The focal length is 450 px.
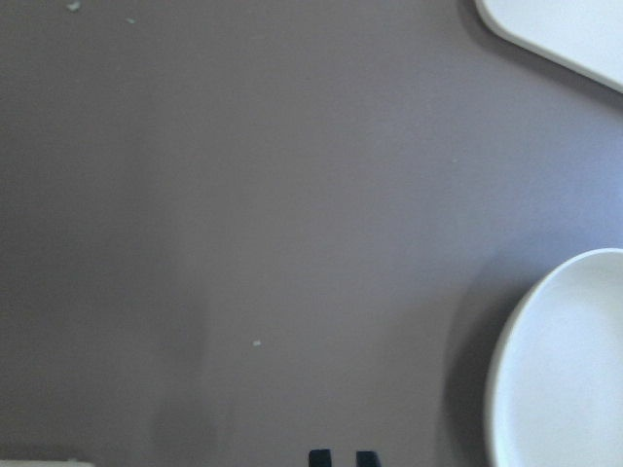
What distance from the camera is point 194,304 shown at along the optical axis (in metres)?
0.23

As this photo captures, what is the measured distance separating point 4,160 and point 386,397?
234mm

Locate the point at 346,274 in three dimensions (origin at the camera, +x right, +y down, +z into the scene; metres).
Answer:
(0.020, 0.022, 0.259)

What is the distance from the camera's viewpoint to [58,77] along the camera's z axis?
0.23 meters

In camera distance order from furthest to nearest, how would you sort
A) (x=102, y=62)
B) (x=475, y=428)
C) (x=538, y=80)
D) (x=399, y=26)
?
(x=538, y=80) → (x=399, y=26) → (x=475, y=428) → (x=102, y=62)

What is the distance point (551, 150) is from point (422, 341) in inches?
6.63

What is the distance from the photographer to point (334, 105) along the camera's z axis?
0.895 feet

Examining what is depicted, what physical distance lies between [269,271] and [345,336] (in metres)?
0.06

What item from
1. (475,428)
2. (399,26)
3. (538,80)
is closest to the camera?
(475,428)

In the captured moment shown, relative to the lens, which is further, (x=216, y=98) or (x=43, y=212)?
(x=216, y=98)

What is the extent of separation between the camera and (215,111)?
0.25 metres

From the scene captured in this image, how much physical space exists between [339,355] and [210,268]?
0.09 meters

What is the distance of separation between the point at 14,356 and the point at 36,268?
4.1 cm

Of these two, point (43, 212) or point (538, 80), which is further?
point (538, 80)

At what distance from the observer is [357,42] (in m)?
0.28

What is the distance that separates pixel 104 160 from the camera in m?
0.23

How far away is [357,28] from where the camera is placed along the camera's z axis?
28.5 centimetres

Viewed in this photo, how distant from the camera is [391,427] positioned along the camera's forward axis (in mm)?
257

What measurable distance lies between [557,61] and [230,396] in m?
0.32

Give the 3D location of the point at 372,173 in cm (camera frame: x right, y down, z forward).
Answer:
(3.7, -3.8, 27.4)

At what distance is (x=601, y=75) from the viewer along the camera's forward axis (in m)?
0.34

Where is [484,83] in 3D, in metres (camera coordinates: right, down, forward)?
(0.118, -0.105, 0.309)

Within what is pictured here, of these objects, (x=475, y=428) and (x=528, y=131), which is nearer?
(x=475, y=428)
